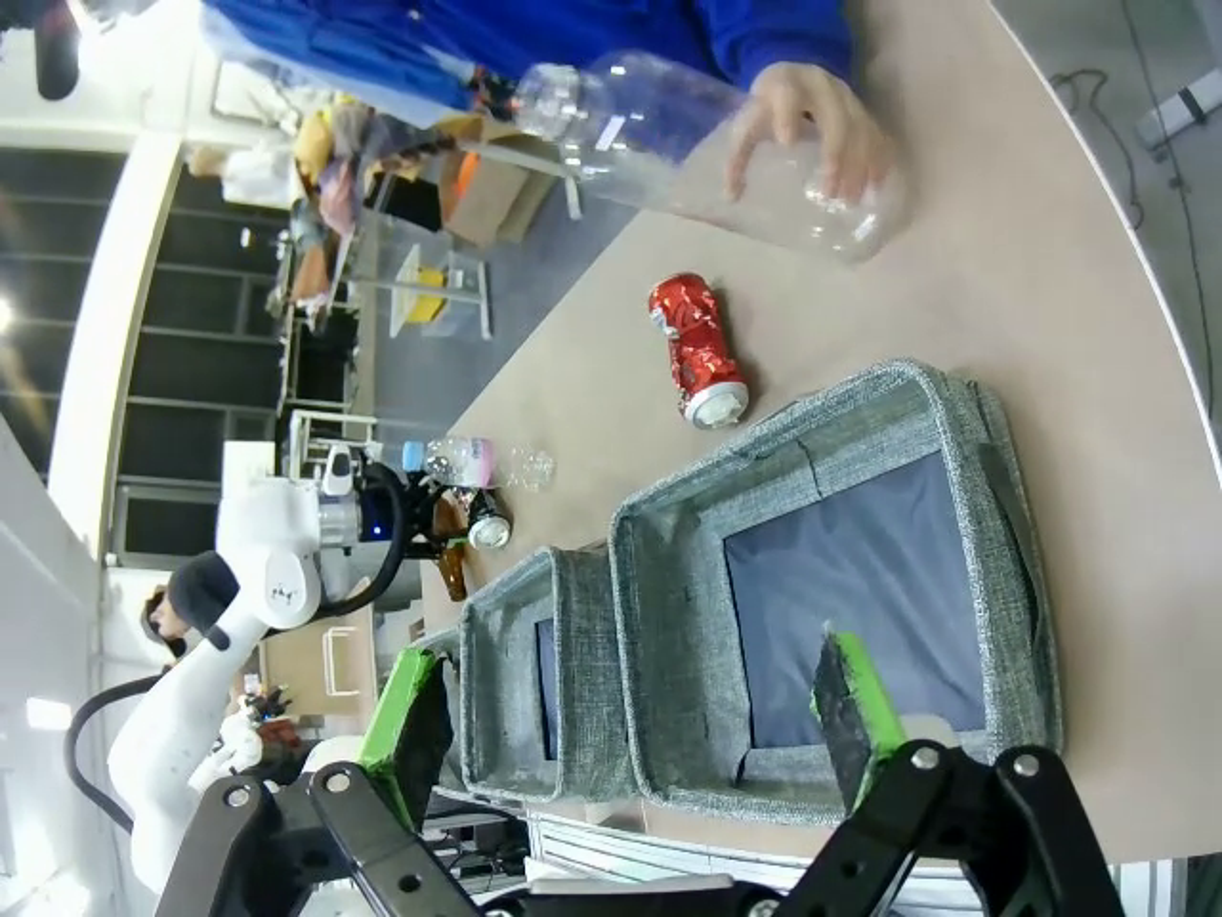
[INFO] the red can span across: 48 mm
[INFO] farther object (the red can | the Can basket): the red can
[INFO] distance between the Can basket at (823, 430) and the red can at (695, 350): 158 mm
